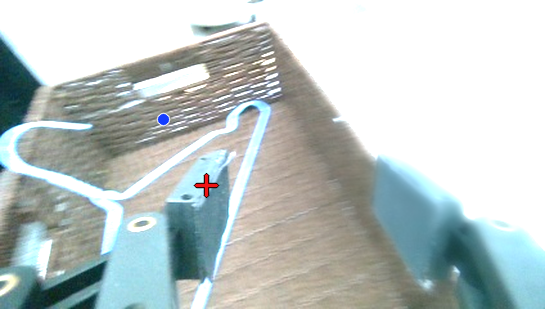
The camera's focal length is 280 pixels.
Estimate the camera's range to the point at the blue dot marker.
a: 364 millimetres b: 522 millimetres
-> a: 364 millimetres
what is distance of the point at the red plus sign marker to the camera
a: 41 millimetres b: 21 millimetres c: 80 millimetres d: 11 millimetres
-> c: 80 millimetres
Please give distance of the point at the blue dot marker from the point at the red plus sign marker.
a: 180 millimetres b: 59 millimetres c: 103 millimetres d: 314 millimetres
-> d: 314 millimetres
